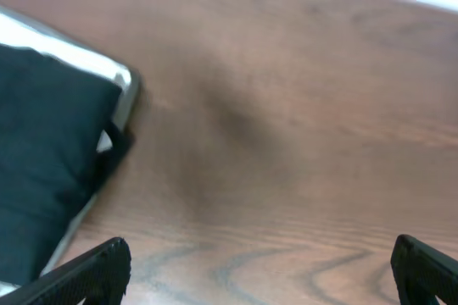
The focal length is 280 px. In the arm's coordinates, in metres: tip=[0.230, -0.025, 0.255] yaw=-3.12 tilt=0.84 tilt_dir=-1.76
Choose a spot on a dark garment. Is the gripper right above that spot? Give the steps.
Dark garment: at (48, 102)
Spot straight below the gripper: (206, 253)
Error right in the image ~ -0.152 m
Error up in the image ~ 0.120 m
Image right, in the arm's axes = (cos(yaw), sin(yaw)) = (cos(-3.12), sin(-3.12)) = (-1.000, -0.022)
Image up, in the arm's axes = (-sin(yaw), cos(yaw)) = (0.022, -1.000)
Move = error right * image right + error up * image up = -0.152 * (-1.000, -0.022) + 0.120 * (0.022, -1.000) = (0.155, -0.117) m
Goal = tip + move = (0.230, -0.025) + (0.155, -0.117) = (0.385, -0.142) m
Length of the move = sqrt(0.155**2 + (-0.117)**2) = 0.194 m
Lined up (within 0.02 m)? 0.194 >= 0.02, so no
